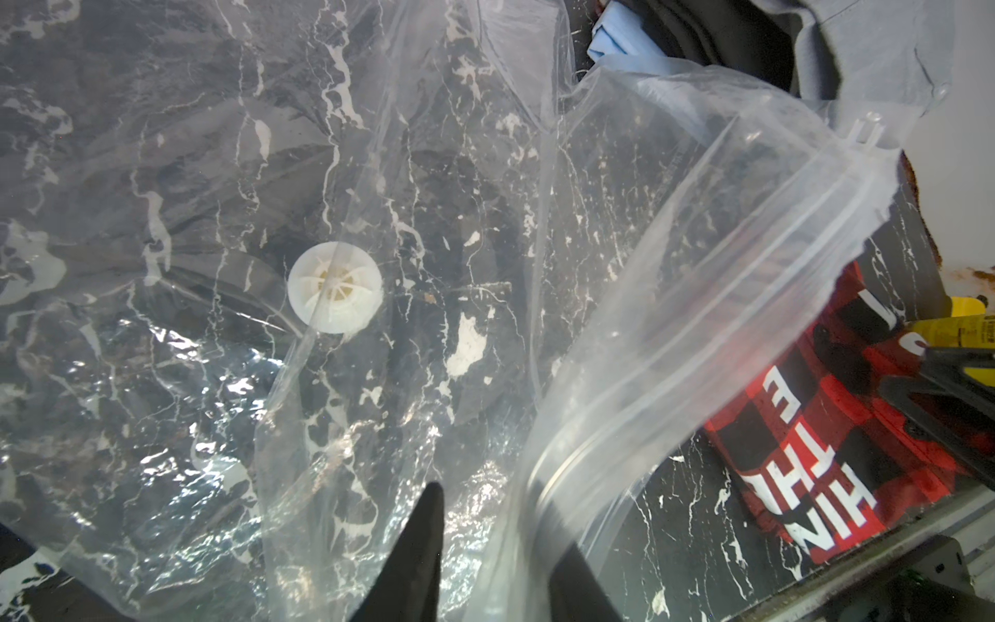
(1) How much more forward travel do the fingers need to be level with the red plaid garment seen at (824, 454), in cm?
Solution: 11.8 cm.
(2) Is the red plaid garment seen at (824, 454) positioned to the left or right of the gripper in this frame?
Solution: Right, judging by the image.
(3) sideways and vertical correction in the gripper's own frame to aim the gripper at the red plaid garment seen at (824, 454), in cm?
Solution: Move 24.5 cm to the right and 11.8 cm down.
